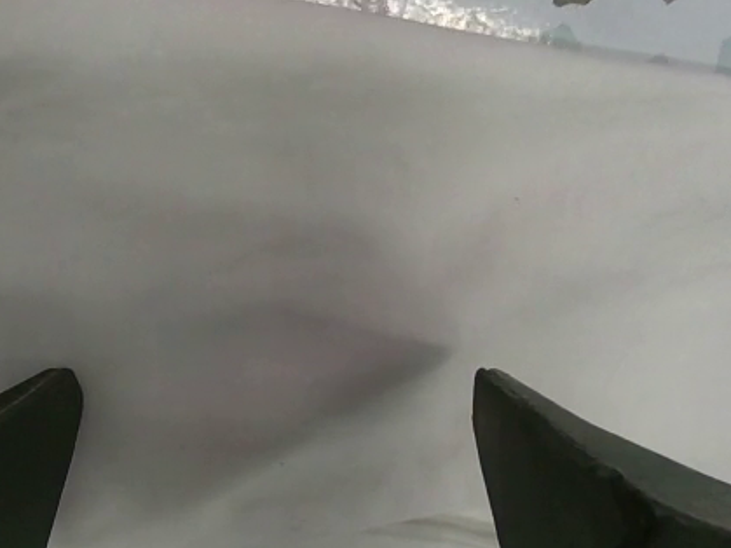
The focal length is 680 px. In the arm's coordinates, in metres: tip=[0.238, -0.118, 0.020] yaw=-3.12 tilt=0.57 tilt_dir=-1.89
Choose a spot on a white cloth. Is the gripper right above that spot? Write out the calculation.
White cloth: at (269, 213)
Where the gripper would land: (263, 361)
Gap right in the image ~ 0.002 m
Gap up in the image ~ 0.035 m
Image right, in the arm's axes = (cos(yaw), sin(yaw)) = (cos(-3.12), sin(-3.12)) = (-1.000, -0.022)
Image up, in the arm's axes = (-sin(yaw), cos(yaw)) = (0.022, -1.000)
Move = gap right * image right + gap up * image up = 0.002 * (-1.000, -0.022) + 0.035 * (0.022, -1.000) = (-0.001, -0.035) m
Target = tip + move = (0.238, -0.118) + (-0.001, -0.035) = (0.237, -0.153) m
Length of the move = sqrt((-0.001)**2 + (-0.035)**2) = 0.035 m
Lined up (within 0.02 m)? 0.035 >= 0.02, so no
